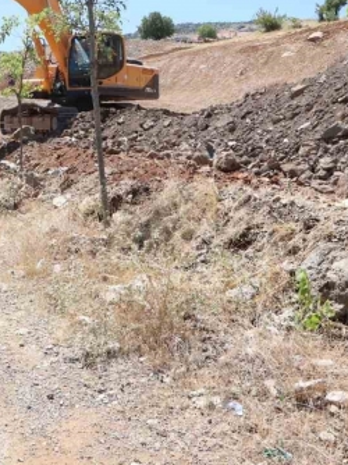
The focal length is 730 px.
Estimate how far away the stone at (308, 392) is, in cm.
471.9
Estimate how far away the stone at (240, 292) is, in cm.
653.1
